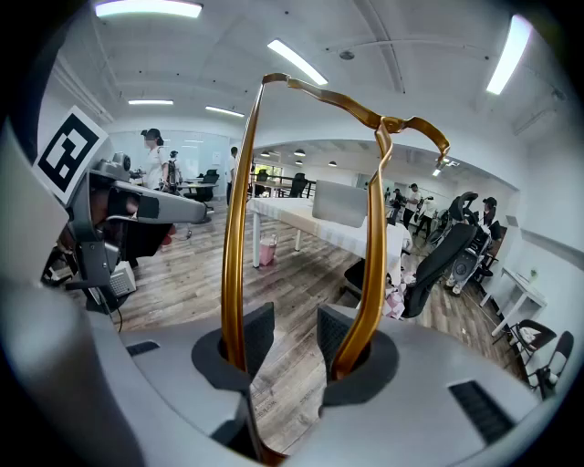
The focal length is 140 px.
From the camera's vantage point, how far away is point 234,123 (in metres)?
4.600

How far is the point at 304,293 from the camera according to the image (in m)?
1.414

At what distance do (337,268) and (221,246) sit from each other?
1795 mm

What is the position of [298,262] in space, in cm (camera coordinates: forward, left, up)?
(194.5, -6.7, -39.3)

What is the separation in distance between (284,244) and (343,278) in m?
1.122

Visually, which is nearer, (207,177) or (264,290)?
(264,290)

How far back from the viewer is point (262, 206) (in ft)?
4.160

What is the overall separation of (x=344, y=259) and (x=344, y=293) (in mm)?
795

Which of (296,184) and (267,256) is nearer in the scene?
(267,256)

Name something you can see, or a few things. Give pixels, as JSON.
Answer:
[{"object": "gold wire clothes hanger", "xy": [236, 228]}]

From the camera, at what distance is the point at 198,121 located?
3.742 m

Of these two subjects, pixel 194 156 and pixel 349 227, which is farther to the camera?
pixel 194 156

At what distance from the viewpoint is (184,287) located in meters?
1.162

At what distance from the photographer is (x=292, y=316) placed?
112.5 cm

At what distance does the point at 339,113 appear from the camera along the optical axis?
116.03 inches

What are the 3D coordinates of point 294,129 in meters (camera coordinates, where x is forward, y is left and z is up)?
(4.037, -0.005, 3.572)

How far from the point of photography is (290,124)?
405.6 cm

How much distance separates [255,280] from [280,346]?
2.544ft
